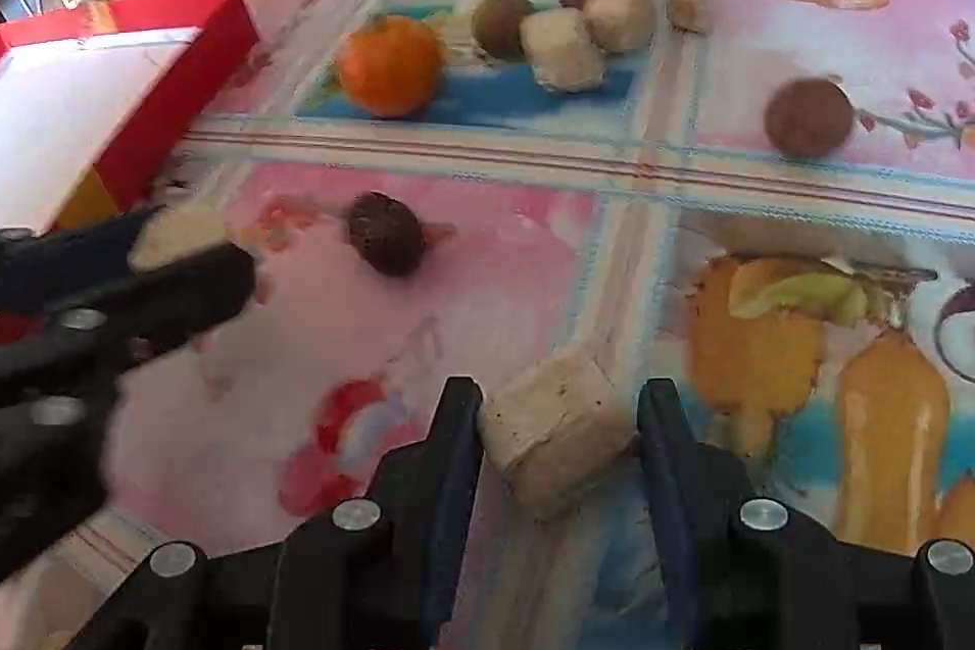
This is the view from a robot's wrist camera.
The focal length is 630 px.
[request] Is the small brown round fruit at [808, 111] lost if only the right half of the frame is kept?
[reply] no
[request] To stretch a string straight from the camera to one object, which needs the longer string, the small brown round fruit at [808, 111] or the tan cube at [557, 425]?
[reply] the small brown round fruit
[request] Which way should the small brown round fruit at [808, 111] slide to get farther from the centre of the photo, right or left?
[reply] right
[request] To bring the camera into contact with one of the tan cube at [557, 425] or the small brown round fruit at [808, 111], which needs more travel?
[reply] the small brown round fruit
